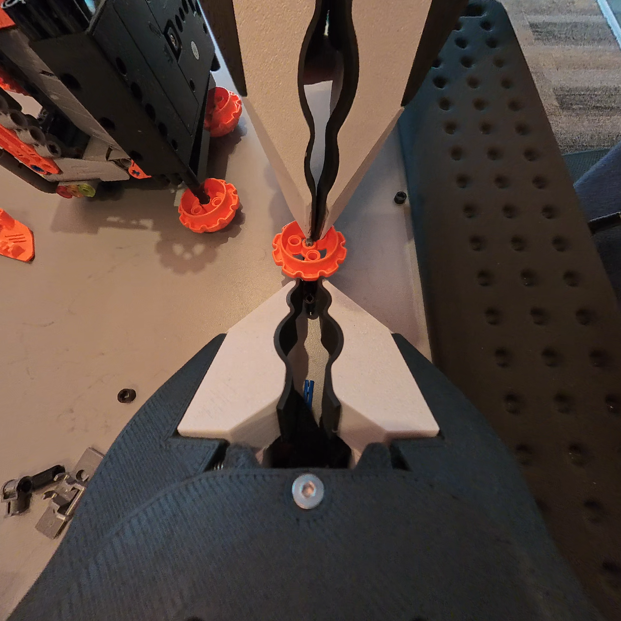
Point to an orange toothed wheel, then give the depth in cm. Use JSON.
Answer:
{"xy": [309, 255], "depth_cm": 13.7}

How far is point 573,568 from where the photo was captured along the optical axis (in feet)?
0.345

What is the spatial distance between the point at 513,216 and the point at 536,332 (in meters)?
0.070

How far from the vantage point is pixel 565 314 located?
136mm

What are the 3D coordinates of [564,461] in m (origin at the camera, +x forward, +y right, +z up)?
(0.116, 0.113, -0.067)

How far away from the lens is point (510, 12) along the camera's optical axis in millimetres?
1481

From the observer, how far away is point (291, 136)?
0.325 ft

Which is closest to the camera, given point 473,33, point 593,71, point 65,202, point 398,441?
point 398,441

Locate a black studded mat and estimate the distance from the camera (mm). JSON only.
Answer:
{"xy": [520, 268], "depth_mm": 144}

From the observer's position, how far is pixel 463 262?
0.479 ft

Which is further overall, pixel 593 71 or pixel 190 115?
pixel 593 71

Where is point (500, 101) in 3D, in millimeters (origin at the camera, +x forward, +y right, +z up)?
(181, 132, 145)

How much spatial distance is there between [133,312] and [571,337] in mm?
241

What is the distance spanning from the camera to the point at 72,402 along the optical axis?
0.142 meters

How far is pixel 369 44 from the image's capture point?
84 mm

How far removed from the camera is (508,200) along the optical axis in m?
0.157

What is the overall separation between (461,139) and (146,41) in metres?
0.179

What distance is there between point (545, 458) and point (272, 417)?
0.131 meters

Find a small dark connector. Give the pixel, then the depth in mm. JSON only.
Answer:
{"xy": [309, 299], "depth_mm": 149}

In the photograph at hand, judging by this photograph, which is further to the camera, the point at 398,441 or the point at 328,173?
the point at 328,173
